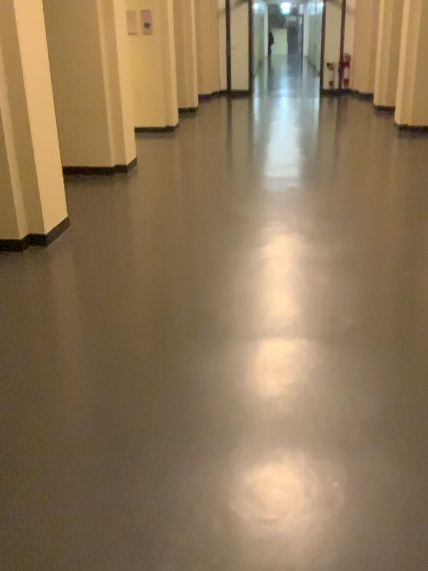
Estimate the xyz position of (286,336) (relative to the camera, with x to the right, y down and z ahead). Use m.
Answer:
(0.36, 0.26, 3.32)

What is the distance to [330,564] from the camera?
6.14 ft

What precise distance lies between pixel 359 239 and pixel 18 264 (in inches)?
94.0

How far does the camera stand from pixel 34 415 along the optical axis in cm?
268

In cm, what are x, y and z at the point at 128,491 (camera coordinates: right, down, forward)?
(-28, 69, 221)

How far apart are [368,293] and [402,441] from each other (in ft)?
4.99

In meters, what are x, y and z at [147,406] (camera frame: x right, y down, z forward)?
(-0.27, 0.50, 2.73)

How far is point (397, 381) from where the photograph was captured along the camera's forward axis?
9.38 ft

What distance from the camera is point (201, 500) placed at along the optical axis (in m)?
2.16

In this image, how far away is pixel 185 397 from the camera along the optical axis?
2.79 m

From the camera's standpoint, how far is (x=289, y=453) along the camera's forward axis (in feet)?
7.84

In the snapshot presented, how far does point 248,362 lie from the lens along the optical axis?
3074 millimetres

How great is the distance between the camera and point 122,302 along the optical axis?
12.5ft

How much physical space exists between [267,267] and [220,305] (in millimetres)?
683

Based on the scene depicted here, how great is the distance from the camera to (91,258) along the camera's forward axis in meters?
4.57
